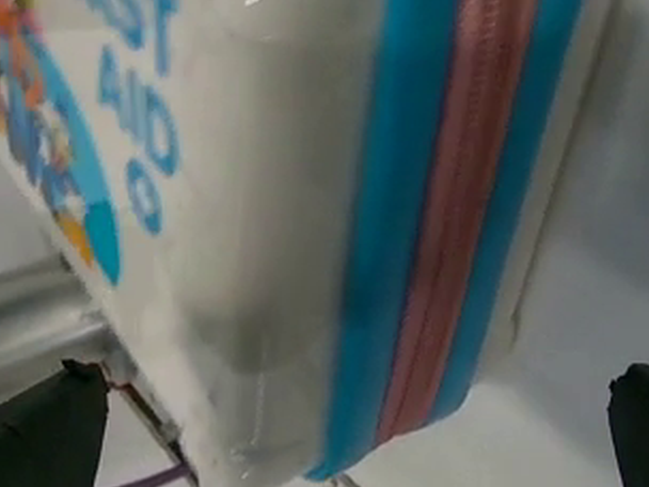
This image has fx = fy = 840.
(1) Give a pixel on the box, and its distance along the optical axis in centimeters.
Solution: column 295, row 56, 12.1 centimeters
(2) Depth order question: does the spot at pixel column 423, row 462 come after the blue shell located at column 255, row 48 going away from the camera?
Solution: I can't find the blue shell in this picture.
